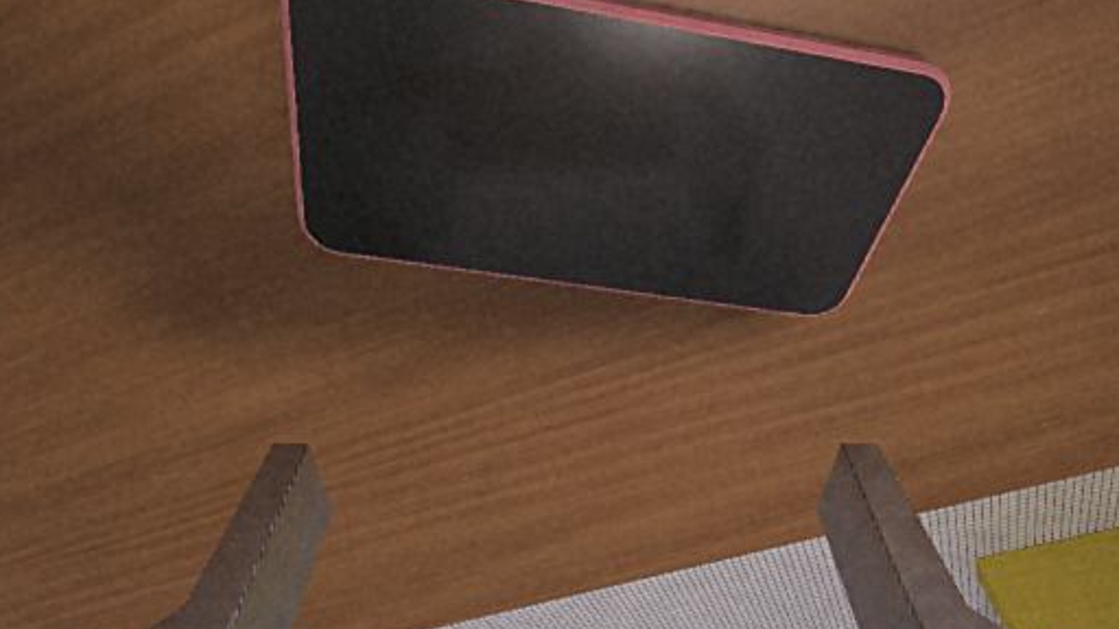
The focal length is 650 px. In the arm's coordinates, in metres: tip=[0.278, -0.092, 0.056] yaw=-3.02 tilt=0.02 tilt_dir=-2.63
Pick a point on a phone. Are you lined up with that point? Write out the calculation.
Phone: pixel (591, 136)
Going straight down, the gripper lands at: (569, 307)
Gap right in the image ≈ 0.005 m
Gap up in the image ≈ 0.054 m
Image right, in the arm's axes = (cos(yaw), sin(yaw)) = (cos(-3.02), sin(-3.02)) = (-0.993, -0.121)
Image up, in the arm's axes = (-sin(yaw), cos(yaw)) = (0.121, -0.993)
Move = gap right · image right + gap up · image up = 0.005 · (-0.993, -0.121) + 0.054 · (0.121, -0.993) = (0.002, -0.054) m
New position = tip + move = (0.278, -0.092) + (0.002, -0.054) = (0.280, -0.146) m
Length of the move = √(0.002² + (-0.054)²) = 0.054 m
Lined up (within 0.02 m)? 0.054 ≥ 0.02, so no
